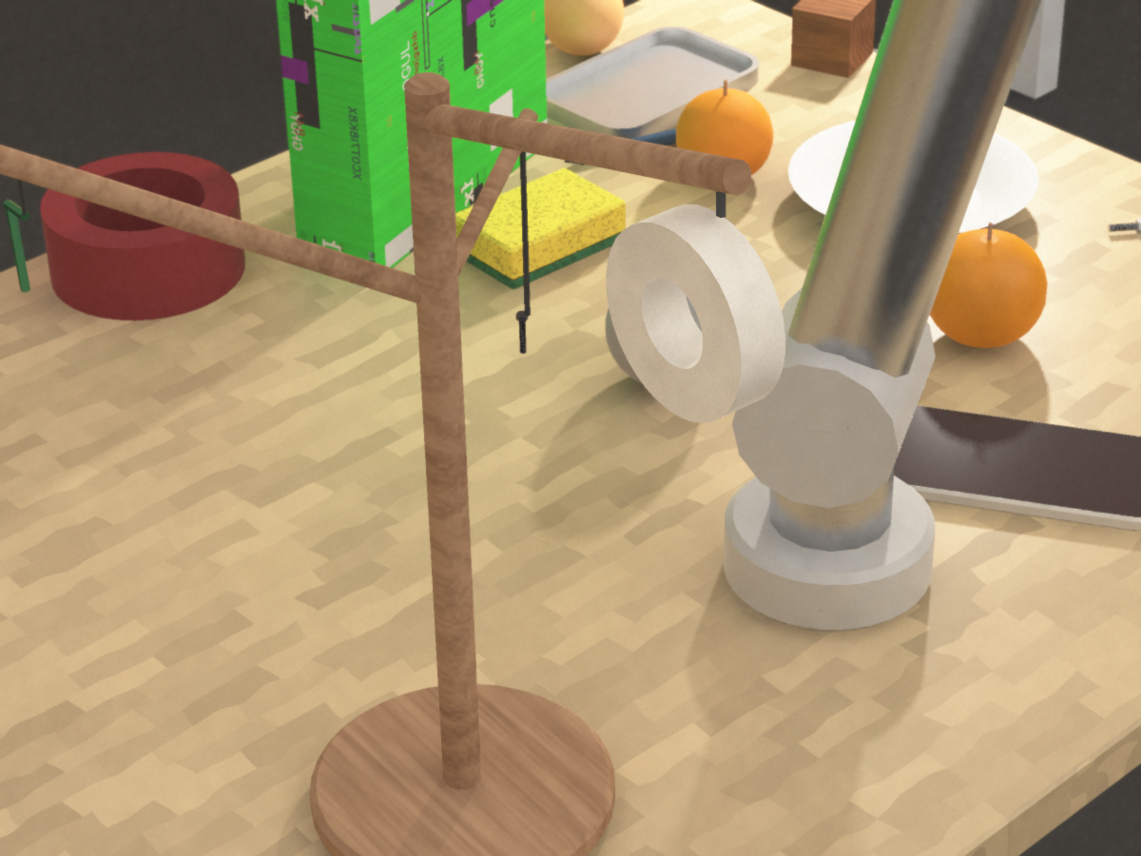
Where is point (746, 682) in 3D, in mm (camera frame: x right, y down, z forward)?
(83, 120, 1276)

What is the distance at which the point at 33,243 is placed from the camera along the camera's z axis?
136.11 inches

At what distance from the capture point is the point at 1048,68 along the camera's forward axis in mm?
3728

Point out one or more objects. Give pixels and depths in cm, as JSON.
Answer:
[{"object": "cube", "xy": [832, 35], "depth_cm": 178.5}, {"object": "hex key", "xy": [16, 242], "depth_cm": 103.8}]

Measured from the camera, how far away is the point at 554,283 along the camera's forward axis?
1582 mm

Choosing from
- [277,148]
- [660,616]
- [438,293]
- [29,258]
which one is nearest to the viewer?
[438,293]

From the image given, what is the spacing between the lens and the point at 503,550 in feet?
4.48

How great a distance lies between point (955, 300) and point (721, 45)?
1.295 feet

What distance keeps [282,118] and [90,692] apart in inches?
99.35

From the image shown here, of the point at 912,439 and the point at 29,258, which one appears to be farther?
the point at 29,258

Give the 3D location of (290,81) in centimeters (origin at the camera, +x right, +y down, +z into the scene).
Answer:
(-16.0, -19.8, 154.4)

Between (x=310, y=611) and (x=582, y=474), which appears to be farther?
(x=582, y=474)

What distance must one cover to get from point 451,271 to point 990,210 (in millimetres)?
655

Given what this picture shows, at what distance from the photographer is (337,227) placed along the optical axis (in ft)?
5.19

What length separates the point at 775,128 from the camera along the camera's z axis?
5.703 feet

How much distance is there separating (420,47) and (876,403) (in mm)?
448

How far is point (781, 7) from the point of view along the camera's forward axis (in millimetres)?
4003

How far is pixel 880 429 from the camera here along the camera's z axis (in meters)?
1.24
